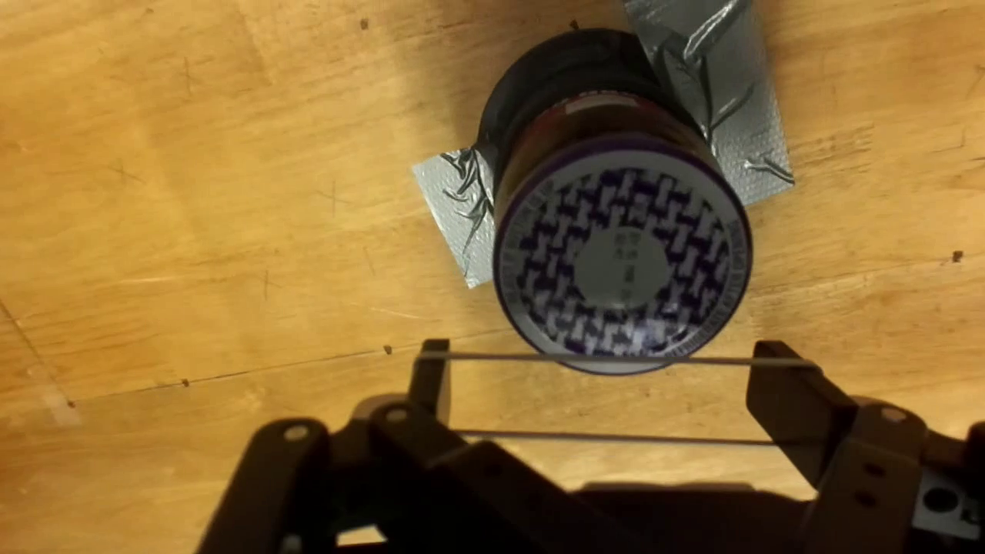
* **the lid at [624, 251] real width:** 6.4 centimetres.
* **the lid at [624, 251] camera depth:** 14.5 centimetres.
